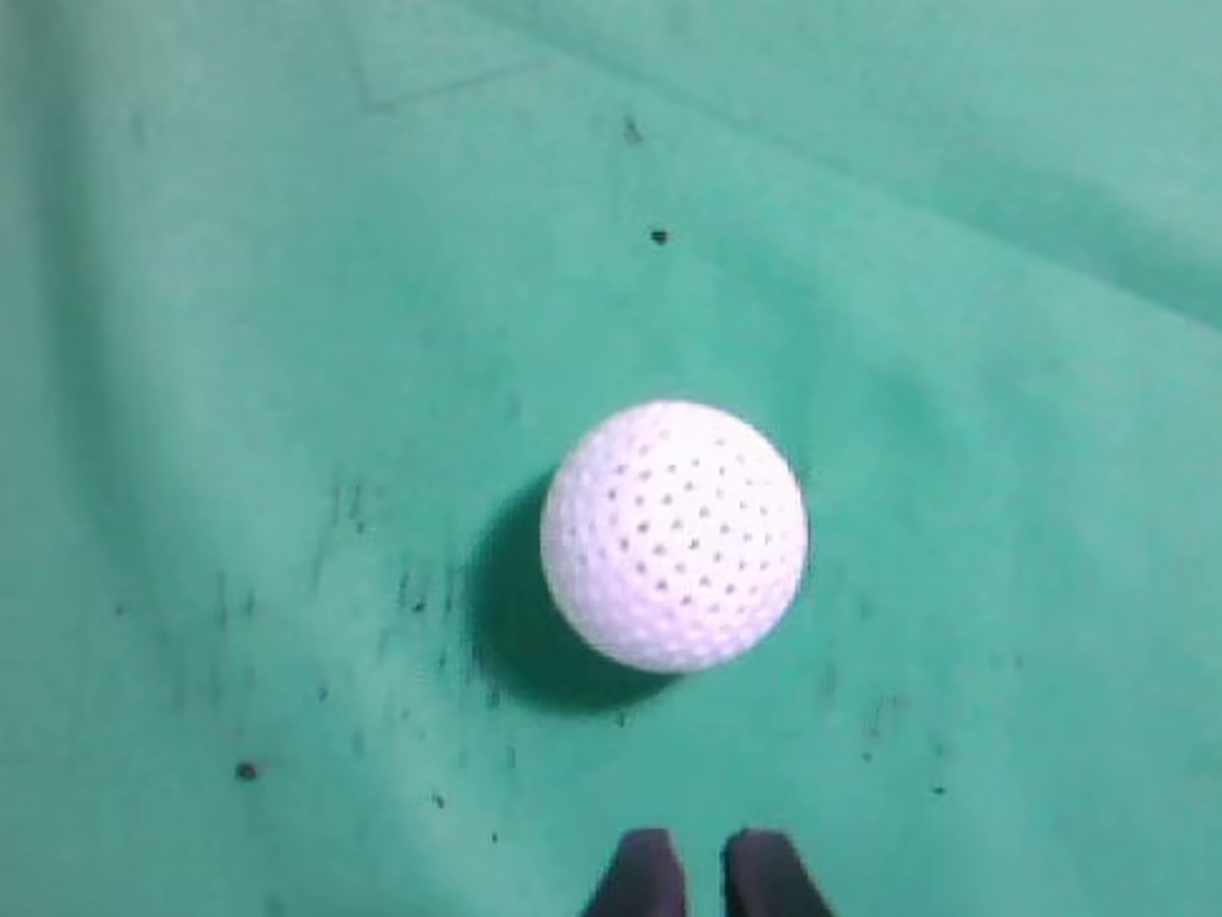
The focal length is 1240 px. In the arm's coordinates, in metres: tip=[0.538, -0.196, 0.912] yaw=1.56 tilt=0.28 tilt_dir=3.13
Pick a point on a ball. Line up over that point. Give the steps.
Ball: pixel (675, 536)
Going straight down, the gripper lands at: (685, 673)
Offset right in the image ~ -0.001 m
Offset up in the image ~ 0.020 m
Image right, in the arm's axes = (cos(yaw), sin(yaw)) = (cos(1.56), sin(1.56)) = (0.011, 1.000)
Image up, in the arm's axes = (-sin(yaw), cos(yaw)) = (-1.000, 0.011)
Move = offset right * image right + offset up * image up = -0.001 * (0.011, 1.000) + 0.020 * (-1.000, 0.011) = (-0.020, -0.001) m
Target = tip + move = (0.538, -0.196) + (-0.020, -0.001) = (0.518, -0.197) m
Length of the move = sqrt((-0.020)**2 + (-0.001)**2) = 0.02002 m
Lined up before moving (within 0.02 m)? 0.02002 >= 0.02, so no
